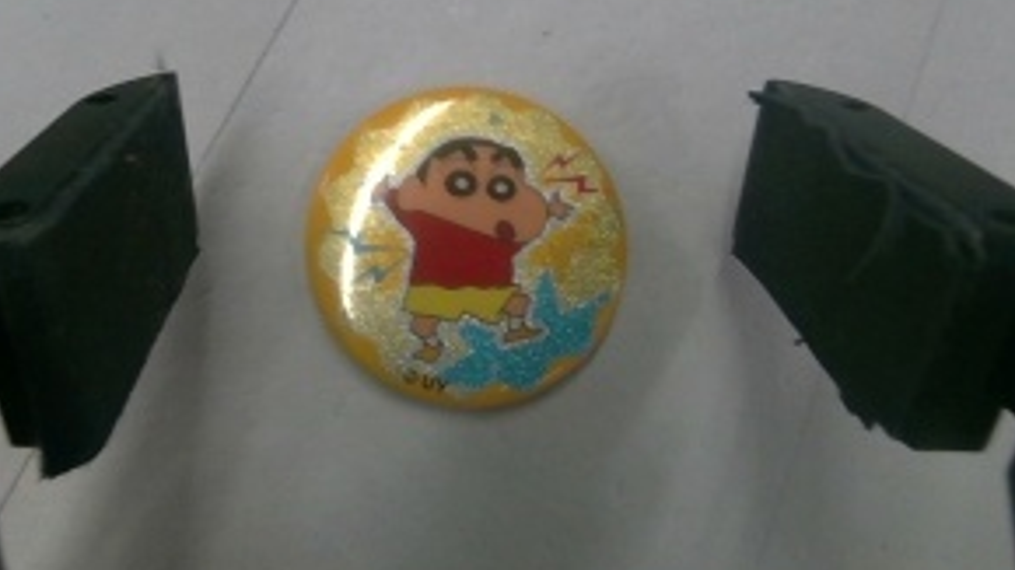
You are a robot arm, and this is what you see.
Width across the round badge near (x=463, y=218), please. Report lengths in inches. Around 1.7 in, I'd say.
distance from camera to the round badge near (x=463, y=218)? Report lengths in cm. 10.3 cm from the camera.
